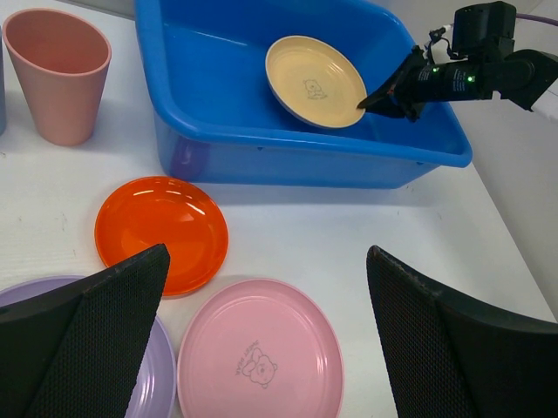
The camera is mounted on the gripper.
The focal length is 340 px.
1. How far apart sideways are the gripper tips and the orange plate near (152, 211), and in what direction?
5.9 in left
2. With 5 in more along my pointing direction, would I still be short of the orange plate near (152, 211)? Yes or no?
Yes
3. Relative to the TCP, is the lavender plate near (152, 400) off to the right? Yes or no?
No
